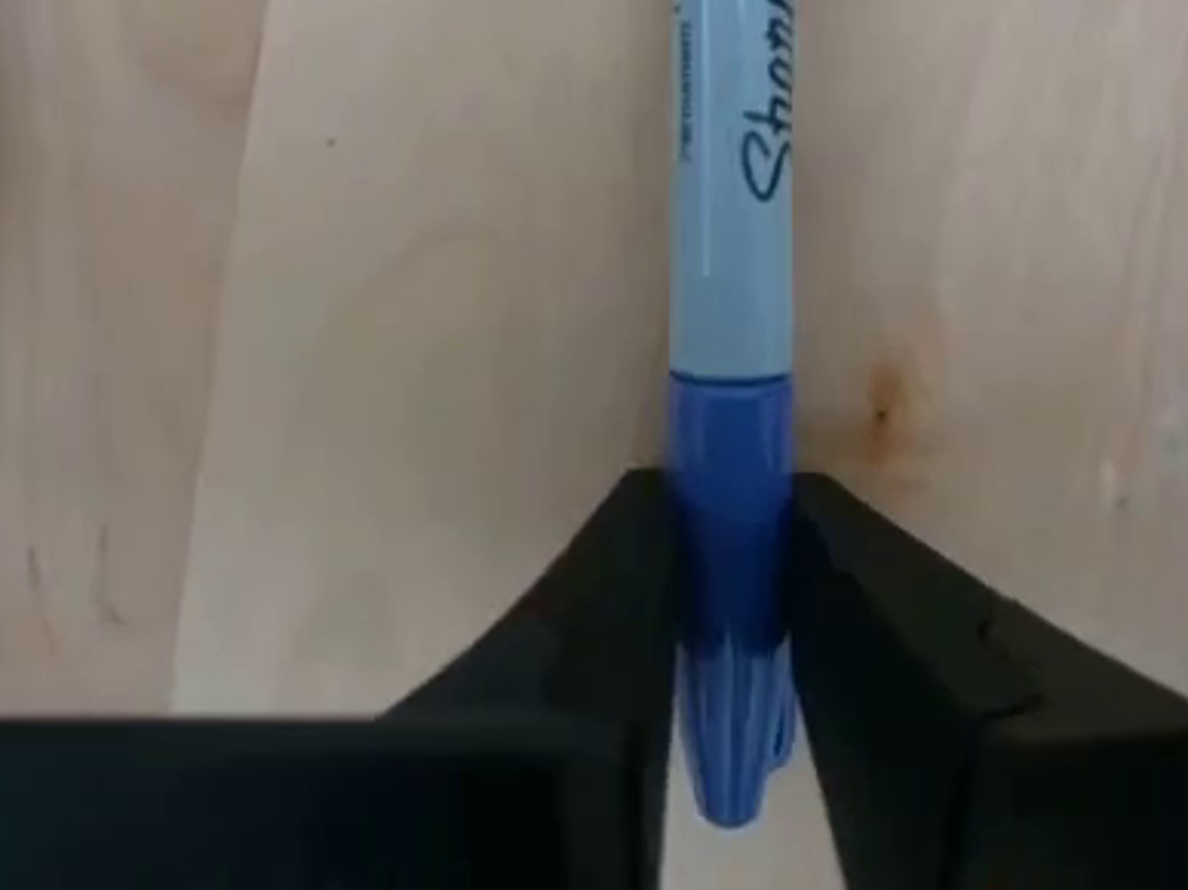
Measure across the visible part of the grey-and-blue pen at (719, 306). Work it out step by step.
Actual size ≈ 1.1 cm
Opposite edges: (669, 307), (789, 306)
Size in pixels = √((789 − 669)² + (307 − 306)²) = 120 px
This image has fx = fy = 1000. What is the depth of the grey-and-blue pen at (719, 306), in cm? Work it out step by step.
Distance = focal length × actual size / size in pixels = 1000 × 1.1 / 120 = 9.2 cm
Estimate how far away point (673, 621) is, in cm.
8.2
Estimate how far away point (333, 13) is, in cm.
9.6
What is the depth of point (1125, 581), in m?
0.106
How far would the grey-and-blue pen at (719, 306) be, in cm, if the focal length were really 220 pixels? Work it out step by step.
Distance = focal length × actual size / size in pixels = 220 × 1.1 / 120 = 2.0 cm
